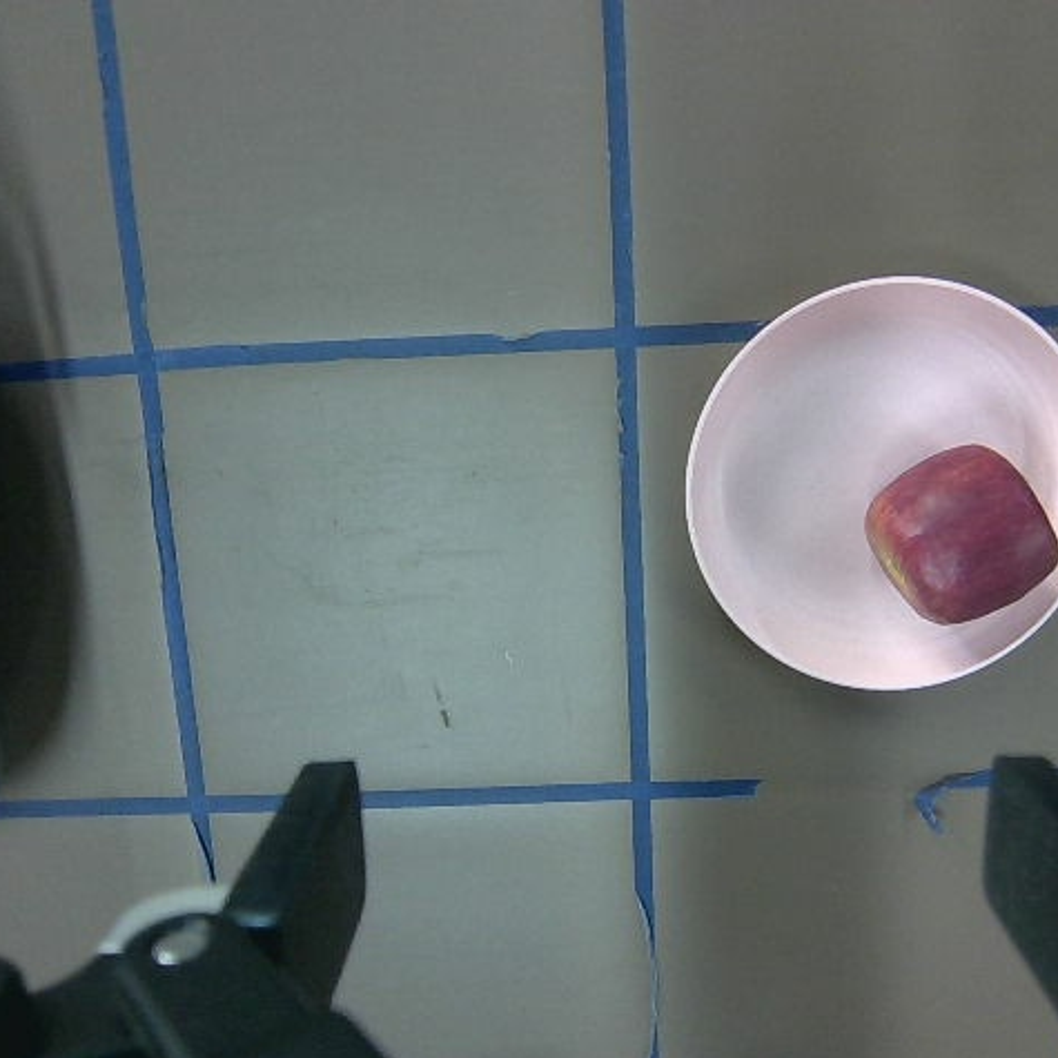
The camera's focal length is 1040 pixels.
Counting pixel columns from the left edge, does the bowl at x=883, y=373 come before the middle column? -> No
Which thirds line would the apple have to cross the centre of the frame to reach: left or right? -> Left
